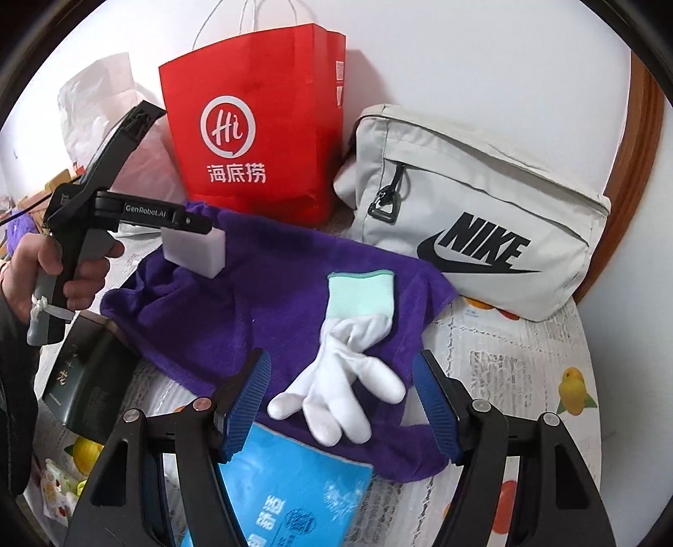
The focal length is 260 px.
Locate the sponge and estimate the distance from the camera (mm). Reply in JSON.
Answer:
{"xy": [195, 253], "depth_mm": 251}

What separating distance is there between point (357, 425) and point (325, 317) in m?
0.122

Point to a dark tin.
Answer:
[84,375]

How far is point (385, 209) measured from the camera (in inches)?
10.32

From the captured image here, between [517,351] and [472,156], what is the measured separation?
21.4 cm

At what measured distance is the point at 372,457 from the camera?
142 millimetres

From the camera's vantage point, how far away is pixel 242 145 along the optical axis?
0.872ft

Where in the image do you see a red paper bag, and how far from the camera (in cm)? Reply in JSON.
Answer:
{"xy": [260, 135], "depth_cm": 25.3}

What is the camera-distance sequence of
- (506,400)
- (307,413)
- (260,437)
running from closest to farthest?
1. (260,437)
2. (307,413)
3. (506,400)

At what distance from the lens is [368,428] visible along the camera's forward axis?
6.12 inches

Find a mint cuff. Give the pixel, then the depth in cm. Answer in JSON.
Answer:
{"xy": [361, 296], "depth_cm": 25.9}

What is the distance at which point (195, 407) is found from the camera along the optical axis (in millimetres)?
69

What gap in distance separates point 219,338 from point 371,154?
250 millimetres

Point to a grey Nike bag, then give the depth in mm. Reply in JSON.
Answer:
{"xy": [475, 219], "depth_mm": 224}

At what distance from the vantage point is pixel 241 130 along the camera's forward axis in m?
0.251

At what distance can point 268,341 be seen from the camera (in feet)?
0.773

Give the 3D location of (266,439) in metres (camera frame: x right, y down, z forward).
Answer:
(-0.045, 0.091, 0.131)

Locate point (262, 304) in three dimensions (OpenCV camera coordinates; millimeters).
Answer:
(-84, 20, 265)

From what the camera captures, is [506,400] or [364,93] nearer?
[506,400]

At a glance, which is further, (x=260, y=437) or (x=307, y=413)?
(x=307, y=413)

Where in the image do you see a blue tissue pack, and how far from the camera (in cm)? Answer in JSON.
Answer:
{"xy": [290, 497], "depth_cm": 10.5}

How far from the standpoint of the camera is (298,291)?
0.915 feet

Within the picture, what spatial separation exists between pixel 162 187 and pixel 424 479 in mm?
499
